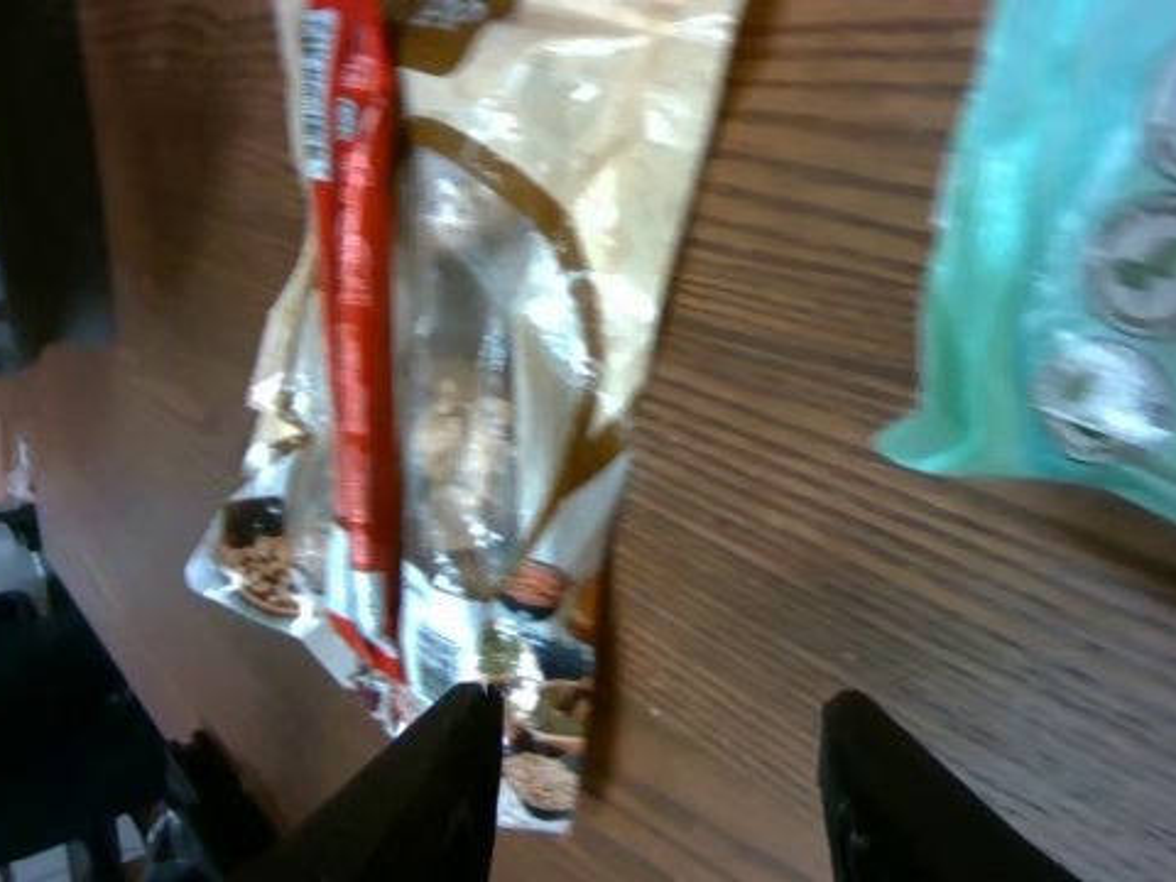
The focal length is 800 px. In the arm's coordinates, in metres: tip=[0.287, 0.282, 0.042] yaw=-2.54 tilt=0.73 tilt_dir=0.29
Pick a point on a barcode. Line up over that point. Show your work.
Barcode: at (317, 106)
Spot straight below the gripper: (871, 593)
Offset right in the picture ≈ -0.108 m
Offset up in the picture ≈ 0.085 m
Picture right, in the arm's axes = (cos(yaw), sin(yaw)) = (cos(-2.54), sin(-2.54)) = (-0.824, -0.566)
Picture up, in the arm's axes = (-sin(yaw), cos(yaw)) = (0.566, -0.824)
Move = offset right × picture right + offset up × picture up = -0.108 × (-0.824, -0.566) + 0.085 × (0.566, -0.824) = (0.137, -0.009) m
New position = tip + move = (0.287, 0.282) + (0.137, -0.009) = (0.424, 0.273) m
Distance to move = √(0.137² + (-0.009)²) = 0.137 m
Lined up before the move (within 0.02 m)? 0.137 ≥ 0.02, so no
